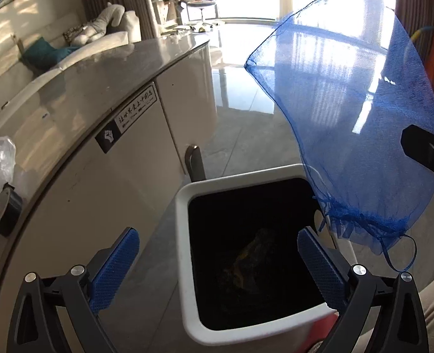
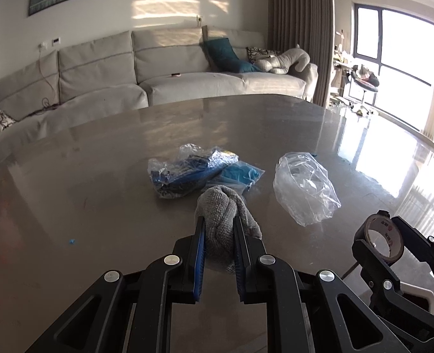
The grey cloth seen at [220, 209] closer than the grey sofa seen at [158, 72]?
Yes
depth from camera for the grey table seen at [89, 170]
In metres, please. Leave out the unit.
0.300
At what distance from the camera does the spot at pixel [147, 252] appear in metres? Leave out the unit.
0.180
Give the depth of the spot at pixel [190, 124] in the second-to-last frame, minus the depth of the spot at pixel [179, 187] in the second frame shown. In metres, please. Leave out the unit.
0.150
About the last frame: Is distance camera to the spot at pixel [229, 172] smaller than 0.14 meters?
No
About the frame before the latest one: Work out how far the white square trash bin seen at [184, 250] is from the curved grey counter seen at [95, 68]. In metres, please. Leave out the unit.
0.455
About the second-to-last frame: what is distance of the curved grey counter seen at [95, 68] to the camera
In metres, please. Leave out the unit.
0.354
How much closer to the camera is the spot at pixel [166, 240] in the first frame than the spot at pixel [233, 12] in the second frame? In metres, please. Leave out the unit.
1.230
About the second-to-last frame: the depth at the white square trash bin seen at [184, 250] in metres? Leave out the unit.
0.214
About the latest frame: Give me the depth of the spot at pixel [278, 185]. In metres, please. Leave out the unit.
0.219
